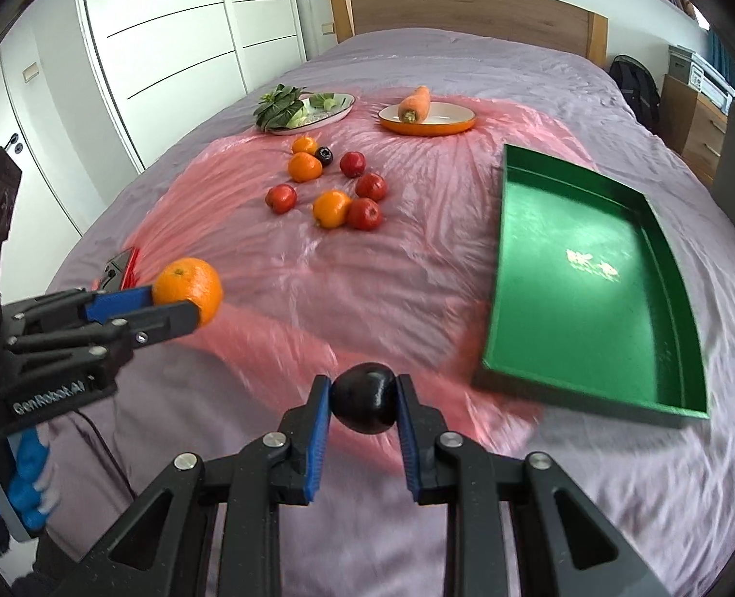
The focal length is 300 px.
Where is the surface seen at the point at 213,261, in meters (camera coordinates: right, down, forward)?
(-0.158, -0.039, 0.277)

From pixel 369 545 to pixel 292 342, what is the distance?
0.140 m

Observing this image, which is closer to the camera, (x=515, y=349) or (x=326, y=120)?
(x=515, y=349)

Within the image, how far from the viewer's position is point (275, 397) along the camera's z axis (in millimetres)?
186

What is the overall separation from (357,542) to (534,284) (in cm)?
22.8

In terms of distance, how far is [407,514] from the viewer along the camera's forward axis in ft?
0.451

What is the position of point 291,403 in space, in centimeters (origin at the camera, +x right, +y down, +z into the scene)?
(-4.9, 6.8, 18.1)

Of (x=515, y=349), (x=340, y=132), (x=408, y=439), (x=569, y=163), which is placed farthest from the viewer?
(x=340, y=132)

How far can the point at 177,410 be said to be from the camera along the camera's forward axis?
0.622 feet

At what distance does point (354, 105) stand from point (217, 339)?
0.548 m

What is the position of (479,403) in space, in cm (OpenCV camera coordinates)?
(6.4, 5.9, 15.3)

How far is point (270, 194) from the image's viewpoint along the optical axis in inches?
12.24

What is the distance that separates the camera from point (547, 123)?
0.382m

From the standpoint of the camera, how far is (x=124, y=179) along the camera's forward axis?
82.2 cm

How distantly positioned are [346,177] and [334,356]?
24.9 centimetres

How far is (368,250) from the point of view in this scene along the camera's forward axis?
0.256m

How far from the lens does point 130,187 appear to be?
0.487 metres

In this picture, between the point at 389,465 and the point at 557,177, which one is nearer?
the point at 389,465

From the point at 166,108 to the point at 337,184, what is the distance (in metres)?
1.047

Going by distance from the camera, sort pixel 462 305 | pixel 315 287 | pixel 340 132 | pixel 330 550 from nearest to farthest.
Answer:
1. pixel 330 550
2. pixel 462 305
3. pixel 315 287
4. pixel 340 132

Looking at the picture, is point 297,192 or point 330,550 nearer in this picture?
point 330,550

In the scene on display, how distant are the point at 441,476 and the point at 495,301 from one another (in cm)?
13.6

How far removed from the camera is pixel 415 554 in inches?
4.77
